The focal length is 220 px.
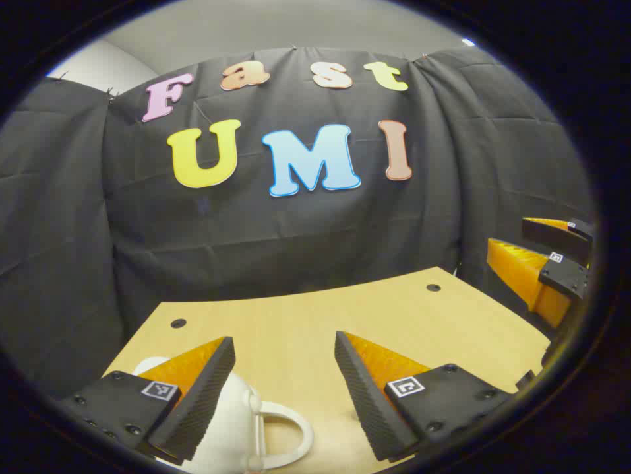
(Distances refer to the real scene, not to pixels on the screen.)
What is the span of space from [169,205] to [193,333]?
2.352 feet

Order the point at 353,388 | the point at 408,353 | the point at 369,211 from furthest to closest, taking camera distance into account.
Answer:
the point at 369,211, the point at 408,353, the point at 353,388

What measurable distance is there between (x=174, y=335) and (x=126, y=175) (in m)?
0.990

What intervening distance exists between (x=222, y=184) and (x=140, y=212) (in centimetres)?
49.9

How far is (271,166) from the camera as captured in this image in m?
0.910

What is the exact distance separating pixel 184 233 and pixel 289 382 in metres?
0.876

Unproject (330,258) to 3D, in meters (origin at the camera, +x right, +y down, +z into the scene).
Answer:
(0.069, 0.113, 0.981)

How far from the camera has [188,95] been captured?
74.5 cm

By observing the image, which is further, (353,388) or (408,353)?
(408,353)

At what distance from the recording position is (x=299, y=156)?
90.8cm

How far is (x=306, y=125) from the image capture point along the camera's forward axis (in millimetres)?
886

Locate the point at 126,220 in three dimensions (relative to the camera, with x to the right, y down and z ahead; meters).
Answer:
(-1.014, -0.111, 0.805)

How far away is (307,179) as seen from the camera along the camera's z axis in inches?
36.52

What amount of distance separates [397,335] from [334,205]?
0.667 m

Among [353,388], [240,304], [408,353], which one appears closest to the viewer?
[353,388]

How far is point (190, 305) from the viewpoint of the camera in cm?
64.9

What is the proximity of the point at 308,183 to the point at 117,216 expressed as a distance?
42.72 inches

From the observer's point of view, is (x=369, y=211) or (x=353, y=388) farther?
(x=369, y=211)

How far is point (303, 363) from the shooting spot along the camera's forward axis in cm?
42.3

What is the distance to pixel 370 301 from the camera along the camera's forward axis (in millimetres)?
685

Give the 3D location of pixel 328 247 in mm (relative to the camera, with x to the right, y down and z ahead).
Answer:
(62, 53, 973)

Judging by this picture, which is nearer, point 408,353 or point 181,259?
point 408,353

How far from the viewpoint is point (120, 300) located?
826 millimetres
